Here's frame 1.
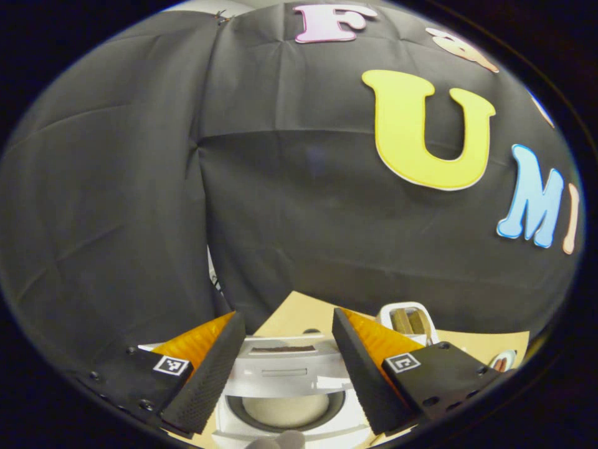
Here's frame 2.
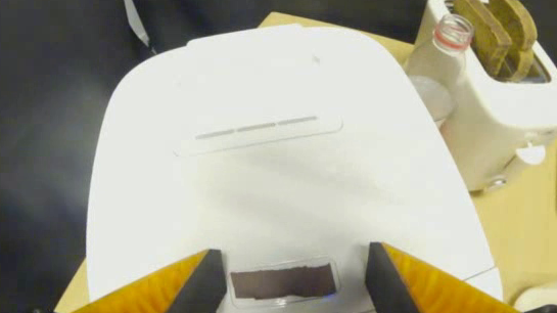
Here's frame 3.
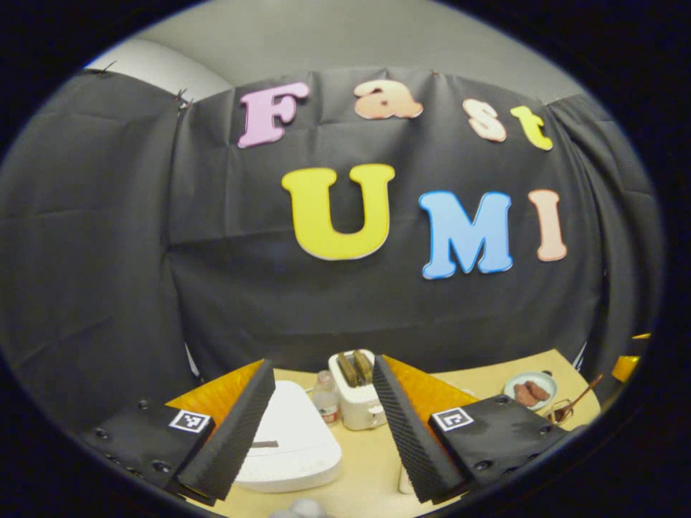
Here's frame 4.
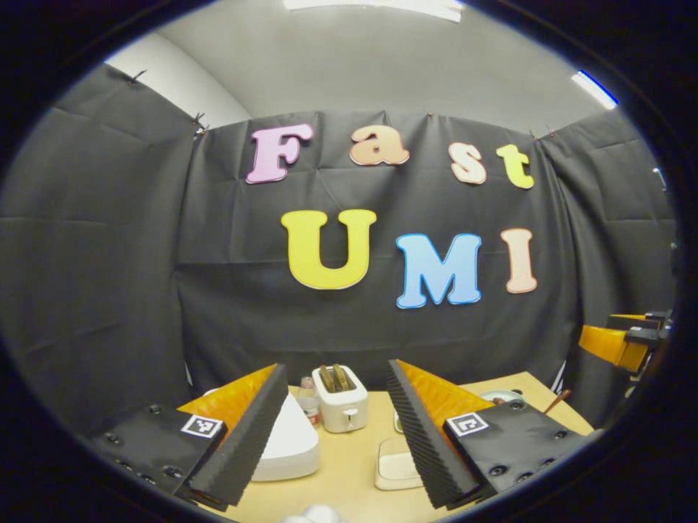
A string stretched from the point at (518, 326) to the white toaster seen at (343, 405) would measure 89.0 centimetres.
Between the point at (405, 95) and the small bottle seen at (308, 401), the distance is 302.4 centimetres.
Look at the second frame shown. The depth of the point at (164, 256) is 17.5 centimetres.
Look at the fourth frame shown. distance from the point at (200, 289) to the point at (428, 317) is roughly 96.8 centimetres
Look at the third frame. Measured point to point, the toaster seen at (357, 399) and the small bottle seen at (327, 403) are 7.1 centimetres apart.
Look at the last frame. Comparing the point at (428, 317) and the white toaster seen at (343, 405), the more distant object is the point at (428, 317).
